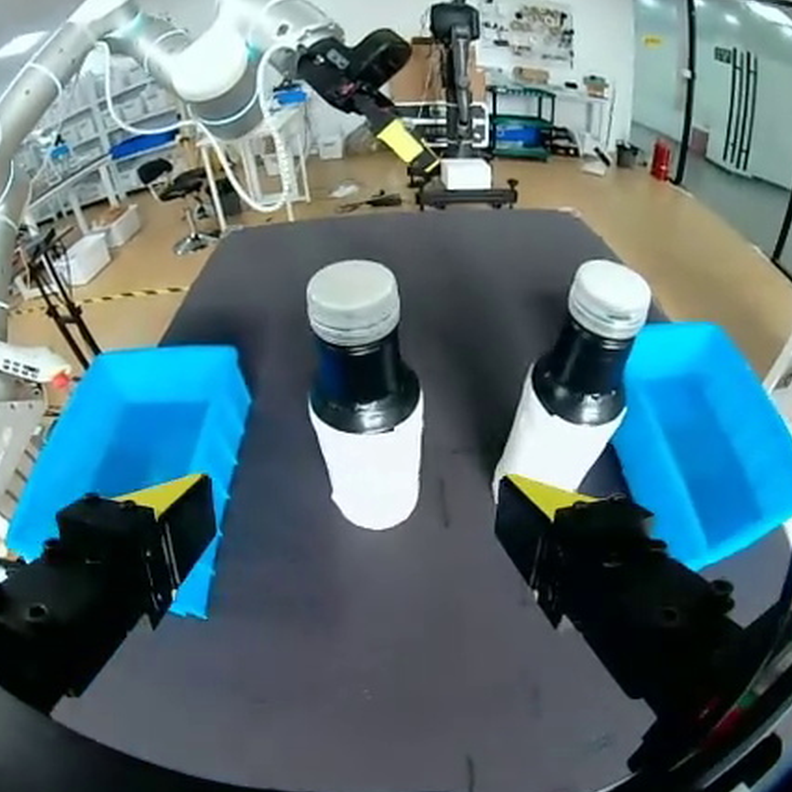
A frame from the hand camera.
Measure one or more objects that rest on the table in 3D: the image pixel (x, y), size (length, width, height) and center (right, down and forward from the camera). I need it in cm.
1. black bottle: [361, 385]; [4.4, 4.1, 19.6]; [-1.4, 2.5, 22.6] cm

